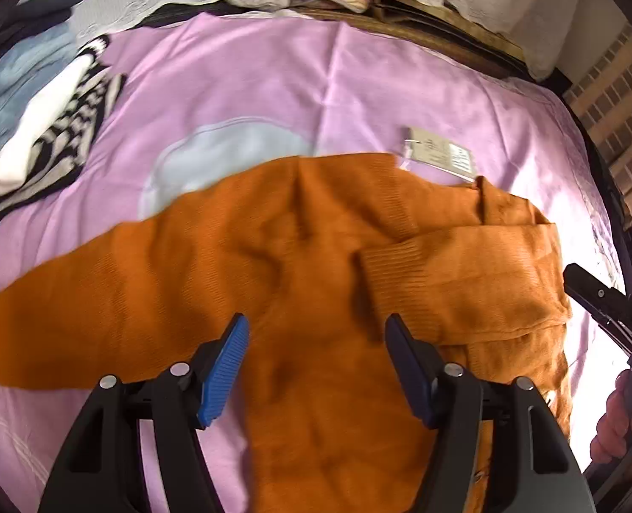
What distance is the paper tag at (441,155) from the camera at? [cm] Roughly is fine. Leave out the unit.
24
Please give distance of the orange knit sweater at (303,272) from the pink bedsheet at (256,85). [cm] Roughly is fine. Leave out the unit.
22
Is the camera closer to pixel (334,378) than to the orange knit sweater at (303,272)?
Yep.
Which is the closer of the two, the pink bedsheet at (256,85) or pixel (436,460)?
pixel (436,460)
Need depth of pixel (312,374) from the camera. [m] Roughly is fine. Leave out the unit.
0.13
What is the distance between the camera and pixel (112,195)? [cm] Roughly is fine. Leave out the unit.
16
